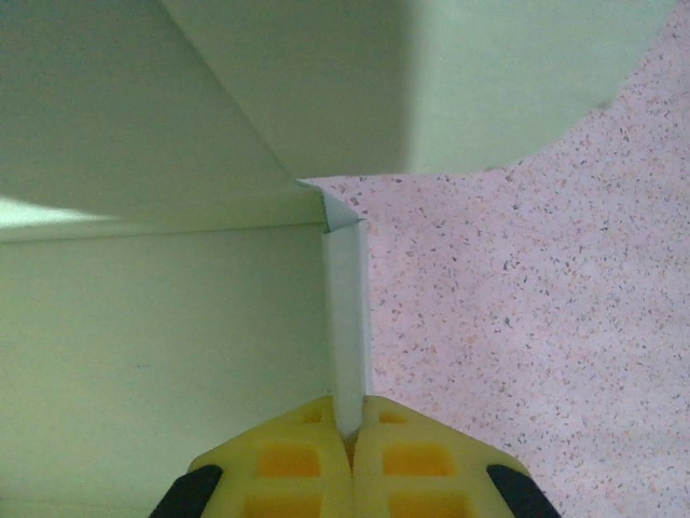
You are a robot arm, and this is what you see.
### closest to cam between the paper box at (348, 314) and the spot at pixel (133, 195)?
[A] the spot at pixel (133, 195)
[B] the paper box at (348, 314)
B

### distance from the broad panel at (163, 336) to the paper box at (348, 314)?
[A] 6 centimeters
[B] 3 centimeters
A

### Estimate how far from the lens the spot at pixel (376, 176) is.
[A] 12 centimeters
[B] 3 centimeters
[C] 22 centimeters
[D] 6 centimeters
C

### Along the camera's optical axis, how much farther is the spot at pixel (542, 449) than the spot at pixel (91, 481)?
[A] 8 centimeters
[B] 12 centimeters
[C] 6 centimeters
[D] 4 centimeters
B

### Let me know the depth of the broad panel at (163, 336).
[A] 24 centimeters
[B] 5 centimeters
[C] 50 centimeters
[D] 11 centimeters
D

